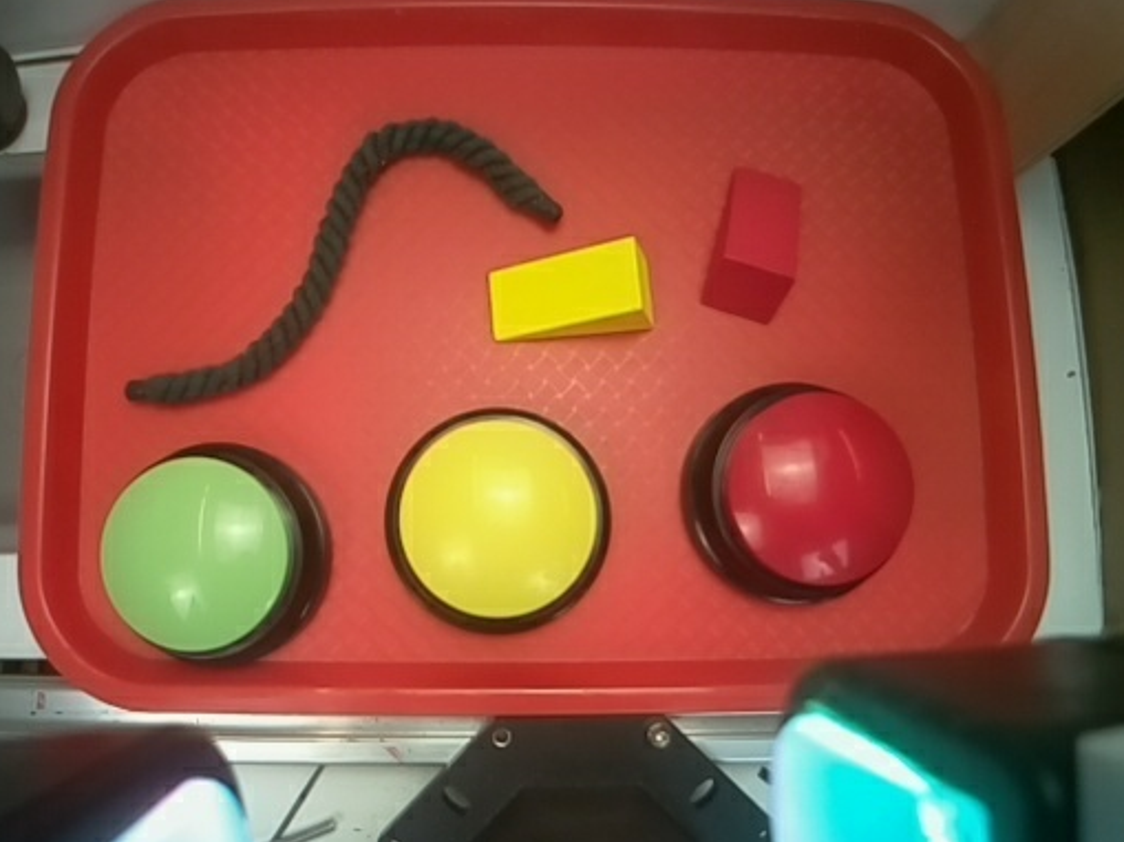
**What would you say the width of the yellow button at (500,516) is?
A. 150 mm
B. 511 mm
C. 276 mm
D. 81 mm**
D

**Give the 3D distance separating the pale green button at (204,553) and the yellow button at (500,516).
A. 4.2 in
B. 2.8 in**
A

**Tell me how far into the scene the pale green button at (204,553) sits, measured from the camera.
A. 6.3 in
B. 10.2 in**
B

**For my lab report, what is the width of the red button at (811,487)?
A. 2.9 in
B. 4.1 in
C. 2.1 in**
A

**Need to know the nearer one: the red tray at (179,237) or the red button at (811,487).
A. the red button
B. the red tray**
A

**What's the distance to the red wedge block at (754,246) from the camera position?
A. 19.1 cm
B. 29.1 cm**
B

